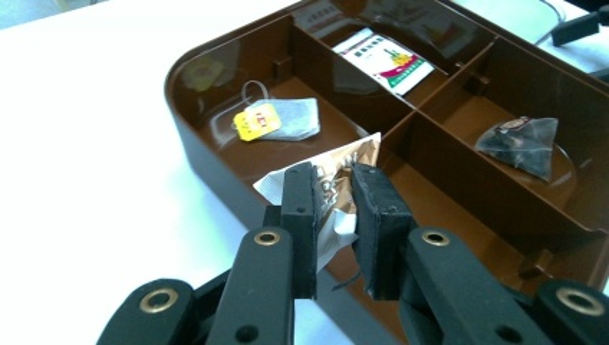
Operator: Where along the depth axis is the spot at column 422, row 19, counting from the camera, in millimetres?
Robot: 295 mm
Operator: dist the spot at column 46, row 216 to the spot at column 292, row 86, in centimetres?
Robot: 20 cm
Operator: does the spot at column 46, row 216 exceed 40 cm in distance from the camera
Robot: nope
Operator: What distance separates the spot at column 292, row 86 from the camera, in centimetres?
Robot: 28 cm
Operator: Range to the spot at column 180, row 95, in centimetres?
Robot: 20 cm
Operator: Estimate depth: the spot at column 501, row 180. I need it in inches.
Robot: 8 in
